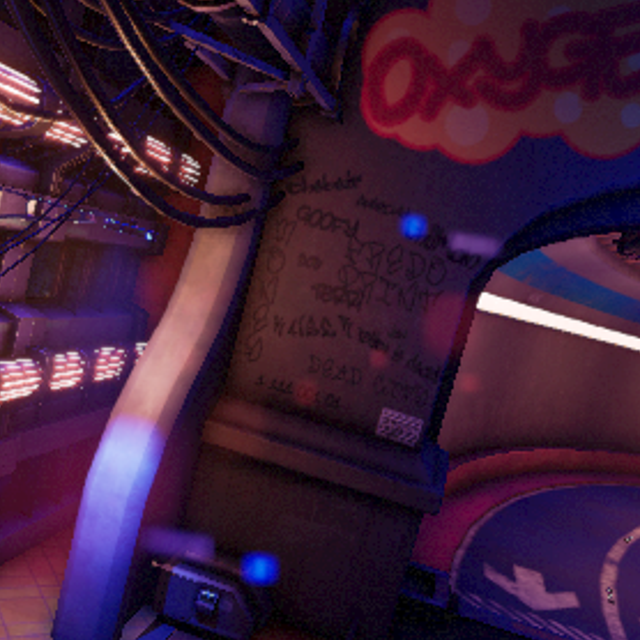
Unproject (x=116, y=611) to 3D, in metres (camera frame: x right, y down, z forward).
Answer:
(-3.66, 5.30, 13.08)

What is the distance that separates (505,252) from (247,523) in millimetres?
8734

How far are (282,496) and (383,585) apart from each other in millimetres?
2907

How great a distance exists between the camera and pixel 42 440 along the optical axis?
15.7 meters

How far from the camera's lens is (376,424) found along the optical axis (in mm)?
15794

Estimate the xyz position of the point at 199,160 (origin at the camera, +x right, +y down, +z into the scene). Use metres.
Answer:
(-2.94, -3.85, 18.60)

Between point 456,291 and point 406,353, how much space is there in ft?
5.52

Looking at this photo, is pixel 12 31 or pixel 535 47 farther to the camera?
pixel 535 47

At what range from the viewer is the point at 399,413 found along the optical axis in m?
15.7

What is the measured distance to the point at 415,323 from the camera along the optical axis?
51.1ft

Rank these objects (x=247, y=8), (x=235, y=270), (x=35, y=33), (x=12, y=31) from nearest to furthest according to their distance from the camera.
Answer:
(x=35, y=33) → (x=247, y=8) → (x=12, y=31) → (x=235, y=270)

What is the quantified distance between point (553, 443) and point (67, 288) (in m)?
31.9

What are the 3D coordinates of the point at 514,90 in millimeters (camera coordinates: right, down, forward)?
(3931, -4536, 15050)

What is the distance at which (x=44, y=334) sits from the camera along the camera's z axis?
1481 centimetres

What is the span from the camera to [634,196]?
55.8 ft

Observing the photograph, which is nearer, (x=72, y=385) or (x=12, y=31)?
(x=12, y=31)

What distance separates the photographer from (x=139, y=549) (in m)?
13.3

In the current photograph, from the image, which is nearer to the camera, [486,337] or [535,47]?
[535,47]

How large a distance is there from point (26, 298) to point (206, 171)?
18.7 feet

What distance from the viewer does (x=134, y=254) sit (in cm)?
1856

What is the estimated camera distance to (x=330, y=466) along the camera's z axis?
15.3 m

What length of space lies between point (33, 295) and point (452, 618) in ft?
42.4

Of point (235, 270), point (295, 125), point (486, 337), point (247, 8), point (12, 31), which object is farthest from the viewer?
point (486, 337)
